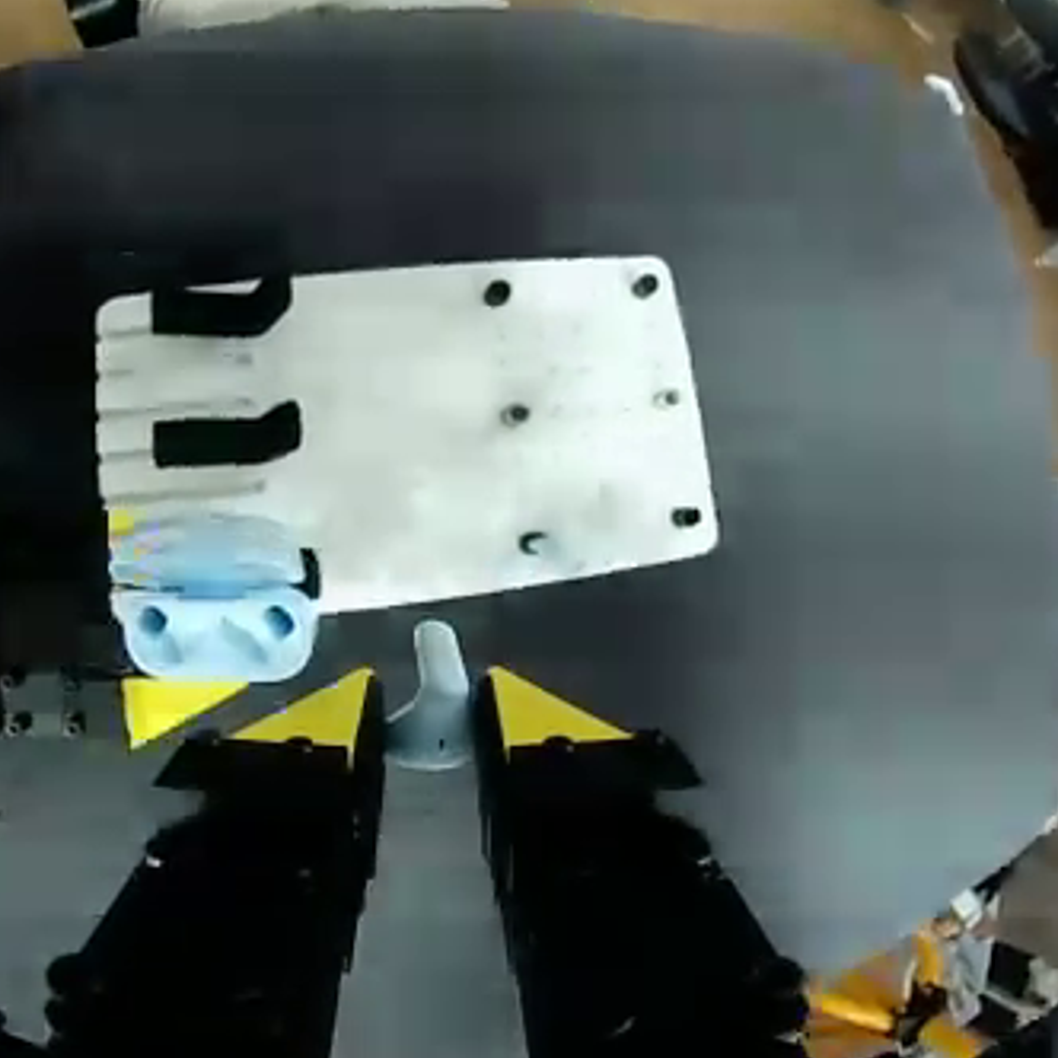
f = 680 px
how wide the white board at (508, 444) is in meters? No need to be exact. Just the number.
0.16
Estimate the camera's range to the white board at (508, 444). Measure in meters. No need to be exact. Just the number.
0.32
